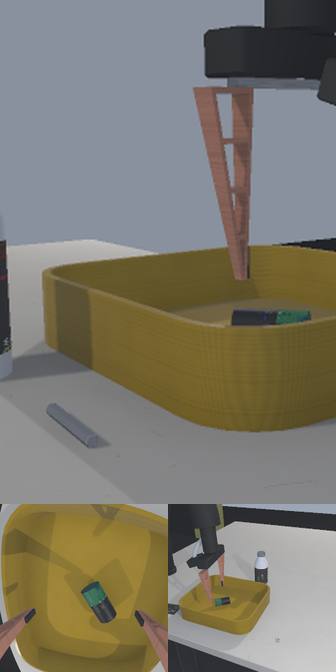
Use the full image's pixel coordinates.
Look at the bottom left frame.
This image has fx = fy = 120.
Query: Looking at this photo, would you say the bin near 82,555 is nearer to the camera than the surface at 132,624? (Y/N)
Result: Y
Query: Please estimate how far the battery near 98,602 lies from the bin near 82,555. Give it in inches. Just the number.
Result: 2.4
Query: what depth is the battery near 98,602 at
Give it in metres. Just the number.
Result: 0.138
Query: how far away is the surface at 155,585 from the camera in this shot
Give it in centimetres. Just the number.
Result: 14.8
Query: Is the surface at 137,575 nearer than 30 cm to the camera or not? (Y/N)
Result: Y
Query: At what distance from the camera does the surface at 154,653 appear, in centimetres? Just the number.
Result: 15.4
